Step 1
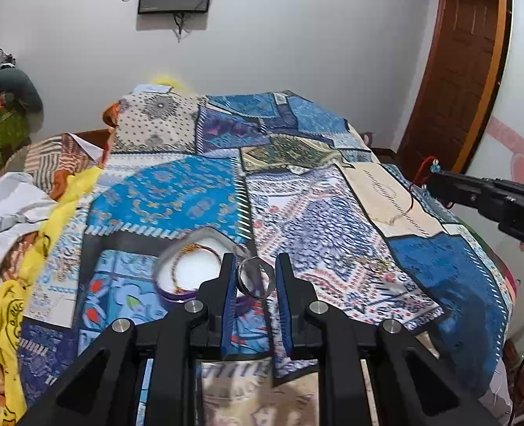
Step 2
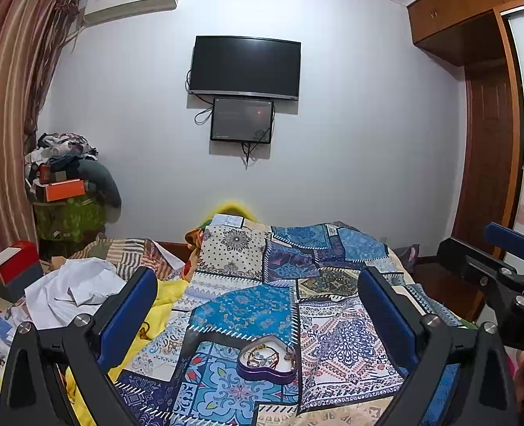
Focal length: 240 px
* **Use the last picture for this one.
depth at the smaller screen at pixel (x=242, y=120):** 148.8 cm.
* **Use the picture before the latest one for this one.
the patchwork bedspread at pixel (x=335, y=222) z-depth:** 28.6 cm.
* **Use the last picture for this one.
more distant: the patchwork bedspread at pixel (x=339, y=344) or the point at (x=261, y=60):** The point at (x=261, y=60).
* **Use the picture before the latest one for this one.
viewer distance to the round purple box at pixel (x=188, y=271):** 23.1 cm.
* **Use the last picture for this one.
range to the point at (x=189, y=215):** 171.6 cm.
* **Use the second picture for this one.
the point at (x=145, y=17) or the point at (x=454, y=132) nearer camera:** The point at (x=145, y=17).
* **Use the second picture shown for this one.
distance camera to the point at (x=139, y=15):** 124.0 cm.
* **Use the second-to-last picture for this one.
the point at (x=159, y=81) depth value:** 120.8 cm.
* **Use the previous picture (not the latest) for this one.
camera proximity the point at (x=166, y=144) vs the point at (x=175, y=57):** The point at (x=166, y=144).
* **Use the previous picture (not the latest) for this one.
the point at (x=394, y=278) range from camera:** 22.8 cm.
